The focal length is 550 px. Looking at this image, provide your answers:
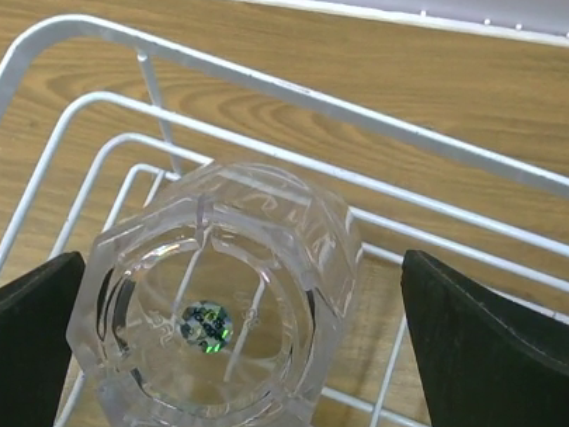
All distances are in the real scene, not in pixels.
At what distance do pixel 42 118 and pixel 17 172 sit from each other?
0.099ft

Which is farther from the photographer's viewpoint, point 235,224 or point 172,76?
point 172,76

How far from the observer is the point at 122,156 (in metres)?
0.271

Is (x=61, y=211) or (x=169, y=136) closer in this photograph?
(x=169, y=136)

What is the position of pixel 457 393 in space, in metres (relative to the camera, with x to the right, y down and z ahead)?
(0.034, 0.035, 0.111)

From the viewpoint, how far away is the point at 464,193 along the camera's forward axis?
0.268 meters

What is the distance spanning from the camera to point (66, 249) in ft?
0.856

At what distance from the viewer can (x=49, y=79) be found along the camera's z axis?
0.917 ft

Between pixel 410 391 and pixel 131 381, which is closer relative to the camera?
pixel 131 381

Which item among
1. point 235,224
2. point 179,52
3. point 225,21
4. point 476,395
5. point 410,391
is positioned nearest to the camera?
point 476,395

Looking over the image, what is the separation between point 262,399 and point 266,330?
0.055ft

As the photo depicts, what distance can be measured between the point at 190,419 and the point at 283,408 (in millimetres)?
23

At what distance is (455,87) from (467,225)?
0.071 m

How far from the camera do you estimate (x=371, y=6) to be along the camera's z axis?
290mm

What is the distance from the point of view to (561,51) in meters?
0.285

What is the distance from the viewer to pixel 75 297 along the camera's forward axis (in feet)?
0.456

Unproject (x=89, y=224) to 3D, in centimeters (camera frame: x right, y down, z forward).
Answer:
(-9.4, 0.5, 26.3)

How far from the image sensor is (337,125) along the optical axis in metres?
0.275

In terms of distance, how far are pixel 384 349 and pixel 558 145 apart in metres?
0.133

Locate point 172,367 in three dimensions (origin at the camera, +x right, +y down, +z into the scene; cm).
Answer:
(-2.7, 3.7, 13.3)

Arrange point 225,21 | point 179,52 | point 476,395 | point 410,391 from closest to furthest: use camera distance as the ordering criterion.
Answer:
point 476,395
point 179,52
point 410,391
point 225,21

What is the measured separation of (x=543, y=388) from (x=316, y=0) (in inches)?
10.11

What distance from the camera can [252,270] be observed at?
13.3 centimetres
